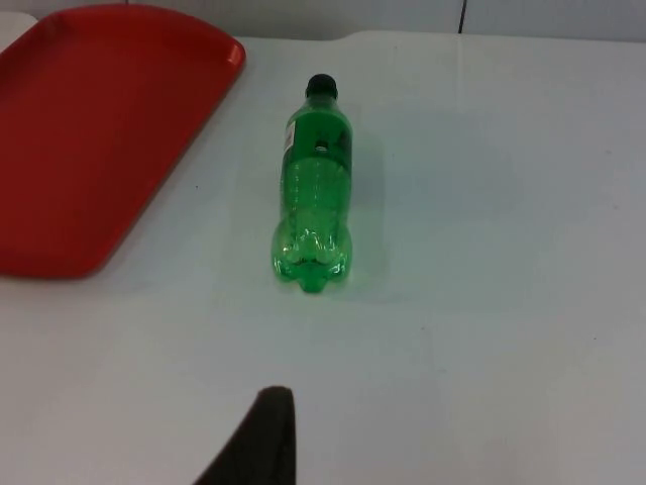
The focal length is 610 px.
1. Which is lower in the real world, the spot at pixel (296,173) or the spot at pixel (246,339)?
The spot at pixel (246,339)
